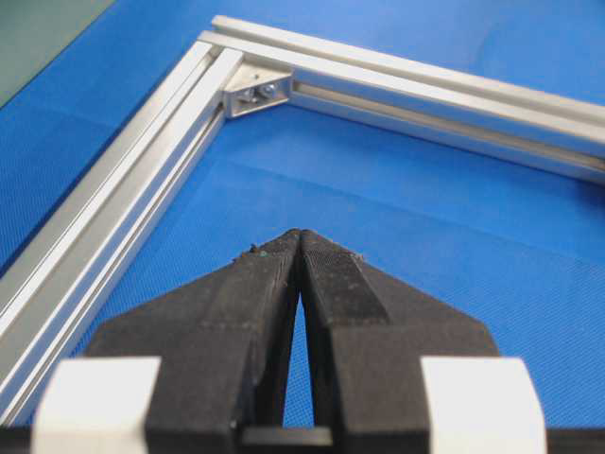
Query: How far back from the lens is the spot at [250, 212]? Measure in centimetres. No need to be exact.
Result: Approx. 29 cm.
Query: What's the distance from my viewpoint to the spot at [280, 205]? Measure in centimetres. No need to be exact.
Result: Approx. 30 cm.
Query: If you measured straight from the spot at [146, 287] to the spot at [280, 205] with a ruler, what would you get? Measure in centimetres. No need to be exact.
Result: Approx. 8 cm.
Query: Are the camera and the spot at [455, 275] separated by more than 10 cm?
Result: Yes.
